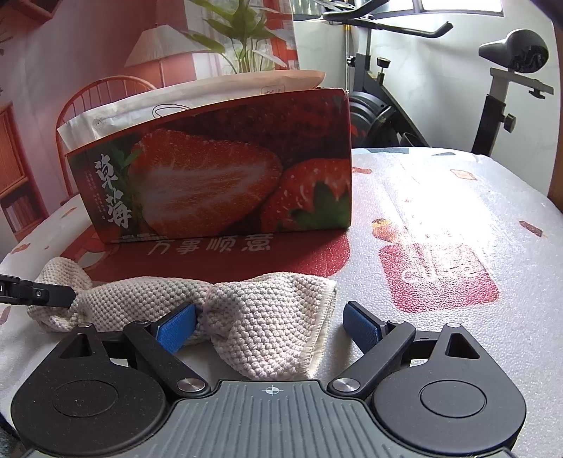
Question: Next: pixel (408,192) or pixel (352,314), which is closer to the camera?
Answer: Looks like pixel (352,314).

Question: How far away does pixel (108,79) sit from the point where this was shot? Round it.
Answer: Around 59 cm.

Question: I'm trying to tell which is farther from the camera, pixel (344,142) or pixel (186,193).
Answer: It's pixel (186,193).

